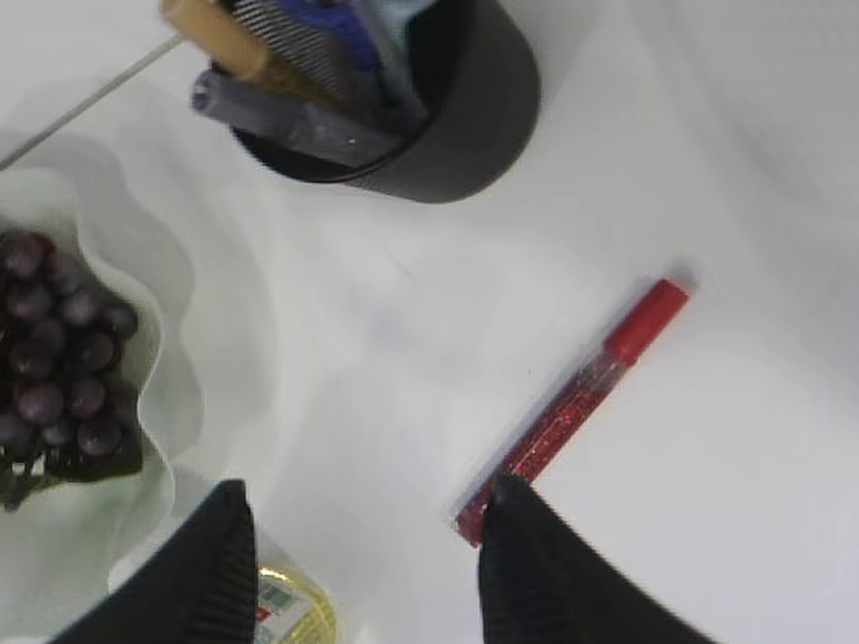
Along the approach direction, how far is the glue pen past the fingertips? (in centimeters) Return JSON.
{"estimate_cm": 14.8}
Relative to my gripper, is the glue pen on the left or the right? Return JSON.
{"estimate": "right"}
